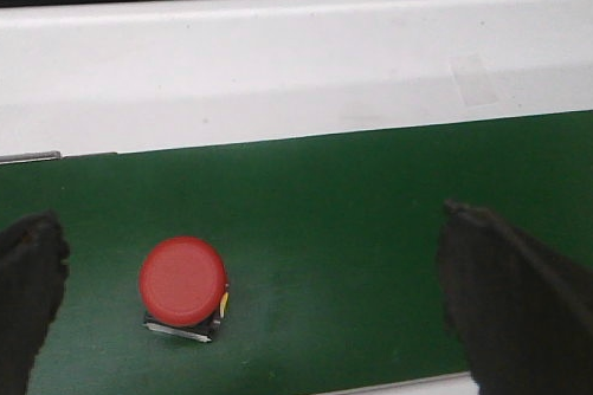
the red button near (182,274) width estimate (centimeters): 3.8
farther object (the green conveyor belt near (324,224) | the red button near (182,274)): green conveyor belt
